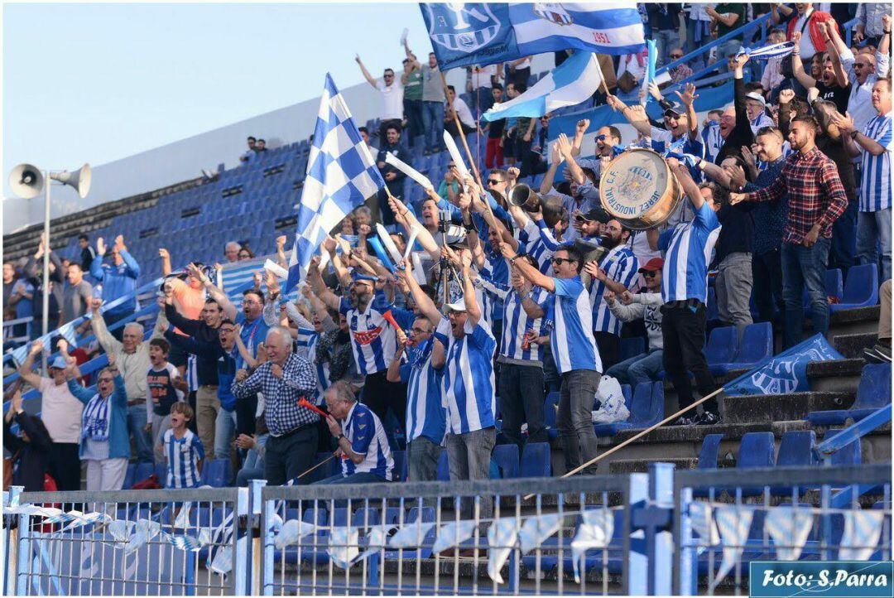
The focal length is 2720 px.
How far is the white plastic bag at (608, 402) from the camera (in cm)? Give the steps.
Opposite edges: (606, 374), (606, 424)
Physical span ≈ 32.7 cm
Span in the image = 424 - 374 = 50 px
Distance from the camera = focal length × physical span / span in the image = 2720 × 32.7 / 50 = 1778.9 cm
